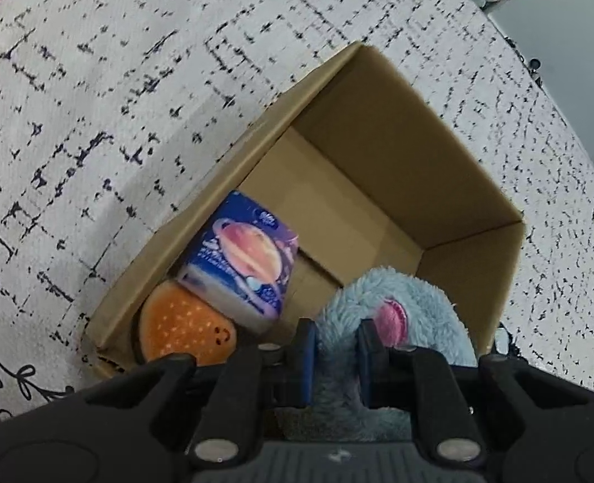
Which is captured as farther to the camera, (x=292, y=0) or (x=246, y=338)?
(x=292, y=0)

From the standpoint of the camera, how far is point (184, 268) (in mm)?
185

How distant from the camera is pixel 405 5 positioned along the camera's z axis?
0.394 metres

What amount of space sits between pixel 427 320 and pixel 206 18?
252 mm

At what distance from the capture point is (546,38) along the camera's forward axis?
3.855 feet

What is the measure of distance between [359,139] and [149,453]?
233 mm

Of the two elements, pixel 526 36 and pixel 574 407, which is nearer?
pixel 574 407

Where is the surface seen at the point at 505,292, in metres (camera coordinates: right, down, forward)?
(0.117, 0.030, 0.212)

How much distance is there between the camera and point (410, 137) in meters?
0.236

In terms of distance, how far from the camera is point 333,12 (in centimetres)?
33.5

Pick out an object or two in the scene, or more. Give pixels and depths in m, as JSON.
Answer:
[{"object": "purple planet-print pack", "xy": [244, 260], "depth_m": 0.202}, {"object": "orange burger-shaped cushion", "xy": [182, 329], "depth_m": 0.191}, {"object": "open cardboard box", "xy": [455, 159], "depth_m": 0.231}, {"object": "fluffy blue plush toy", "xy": [399, 304], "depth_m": 0.157}, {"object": "white bedspread", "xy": [120, 53], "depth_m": 0.233}]

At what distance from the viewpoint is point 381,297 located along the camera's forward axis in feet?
0.512

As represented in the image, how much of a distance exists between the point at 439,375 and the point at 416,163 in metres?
0.187

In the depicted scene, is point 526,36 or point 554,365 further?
point 526,36

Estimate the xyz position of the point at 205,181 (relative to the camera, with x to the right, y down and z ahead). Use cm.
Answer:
(-5.4, -3.5, 23.8)

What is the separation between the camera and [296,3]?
316 mm

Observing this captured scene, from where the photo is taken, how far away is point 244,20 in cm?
28.3

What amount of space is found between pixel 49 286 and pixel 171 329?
0.071m
